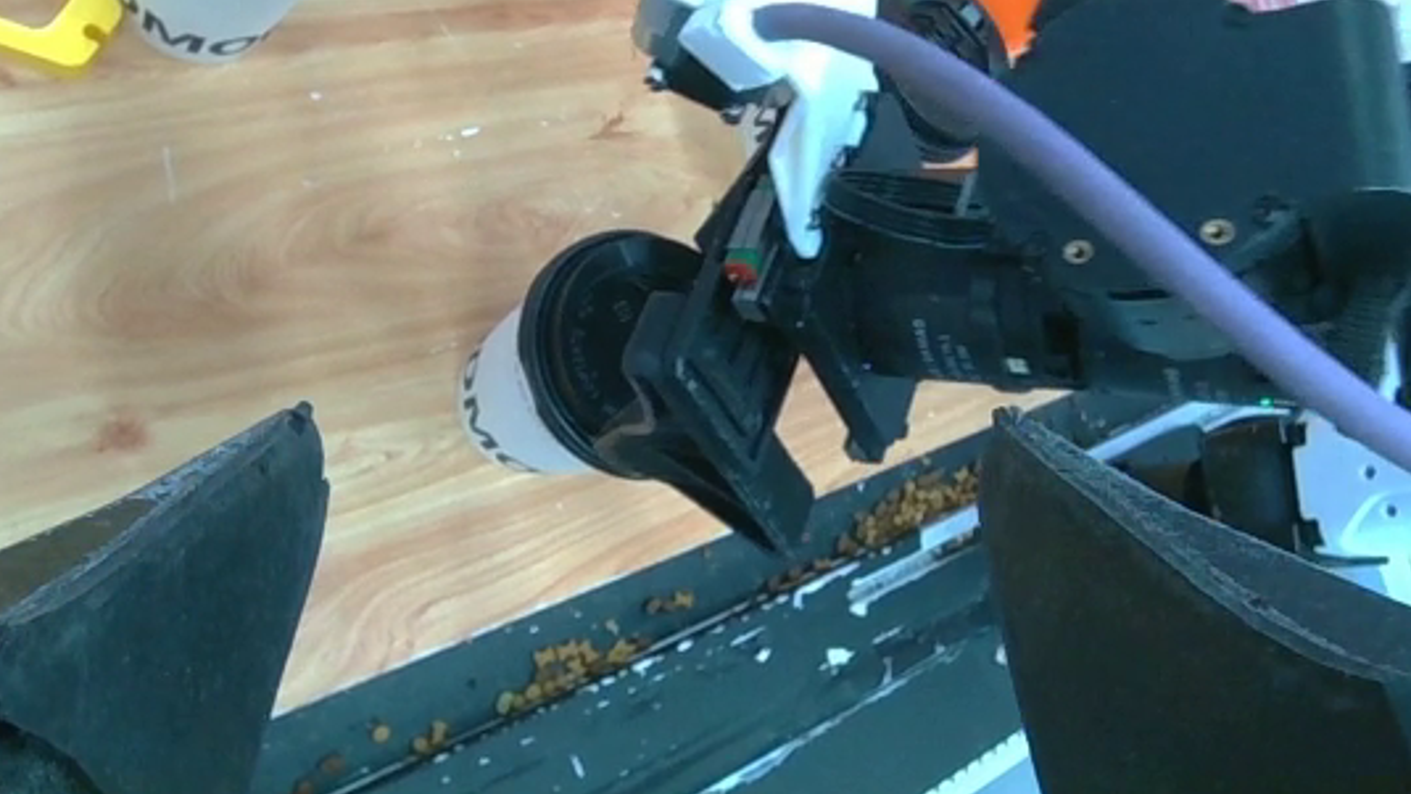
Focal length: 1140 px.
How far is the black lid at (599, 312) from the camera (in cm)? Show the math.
True span ≈ 7.5 cm
Edges: (548, 426), (636, 233)
Span in the image = √((636 - 548)² + (426 - 233)²) = 212 px
Distance from the camera = focal length · true span / span in the image = 1140 · 7.5 / 212 = 40.3 cm
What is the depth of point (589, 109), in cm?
55.7
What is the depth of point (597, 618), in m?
0.513
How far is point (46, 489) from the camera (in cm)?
40.0
